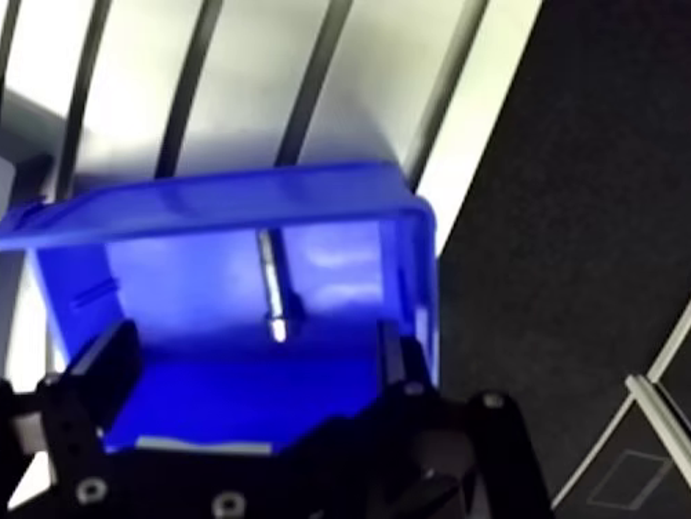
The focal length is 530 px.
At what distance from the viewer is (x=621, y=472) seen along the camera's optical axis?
4.845ft

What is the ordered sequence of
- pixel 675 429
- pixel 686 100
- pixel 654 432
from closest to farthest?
pixel 686 100
pixel 675 429
pixel 654 432

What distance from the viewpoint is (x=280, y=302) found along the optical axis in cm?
22.8

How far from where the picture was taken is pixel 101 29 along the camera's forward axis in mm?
201

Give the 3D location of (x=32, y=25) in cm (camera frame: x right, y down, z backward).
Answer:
(-14.3, -10.8, -19.3)

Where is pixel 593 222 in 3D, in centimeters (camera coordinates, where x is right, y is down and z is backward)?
(59.0, -9.0, -116.0)

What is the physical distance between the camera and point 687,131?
106.1 centimetres

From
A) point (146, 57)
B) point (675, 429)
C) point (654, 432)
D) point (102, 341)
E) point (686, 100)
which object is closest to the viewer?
point (102, 341)

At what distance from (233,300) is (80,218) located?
8.6cm

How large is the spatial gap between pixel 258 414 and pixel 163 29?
6.57 inches

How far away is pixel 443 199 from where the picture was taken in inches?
8.63

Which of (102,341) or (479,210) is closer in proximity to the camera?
(102,341)

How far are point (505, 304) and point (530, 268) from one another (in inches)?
4.28

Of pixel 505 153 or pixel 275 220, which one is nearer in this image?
pixel 275 220

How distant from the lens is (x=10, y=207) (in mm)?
196

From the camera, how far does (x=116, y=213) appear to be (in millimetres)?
172

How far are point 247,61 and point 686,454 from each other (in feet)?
4.33

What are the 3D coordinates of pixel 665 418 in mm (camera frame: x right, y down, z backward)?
(843, 415, -1161)

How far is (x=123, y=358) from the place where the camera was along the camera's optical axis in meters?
0.15

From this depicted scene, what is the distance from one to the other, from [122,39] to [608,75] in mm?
1115

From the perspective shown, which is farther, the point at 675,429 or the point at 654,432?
the point at 654,432

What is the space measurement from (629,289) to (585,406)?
14.97 inches

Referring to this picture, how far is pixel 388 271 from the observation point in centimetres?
22.7
